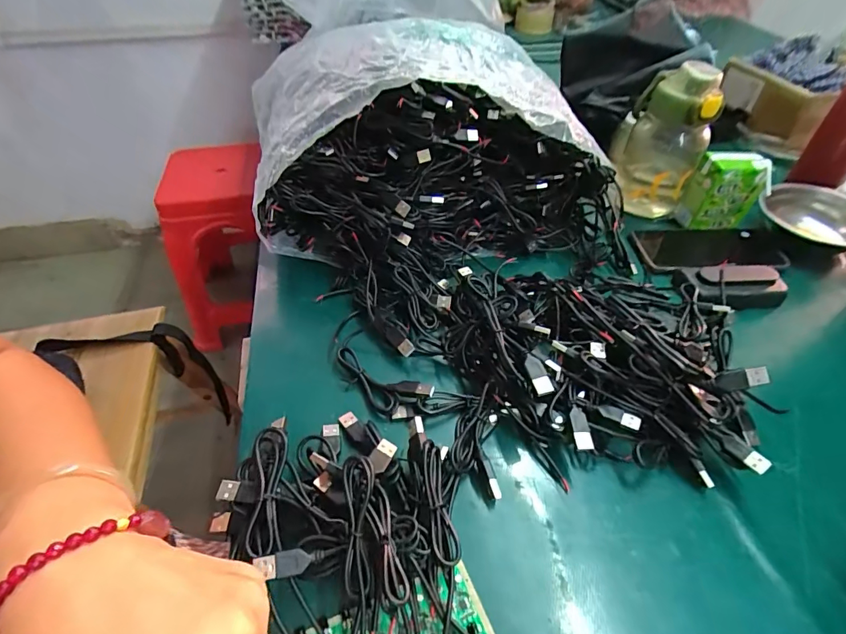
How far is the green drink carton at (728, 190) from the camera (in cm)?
54.1
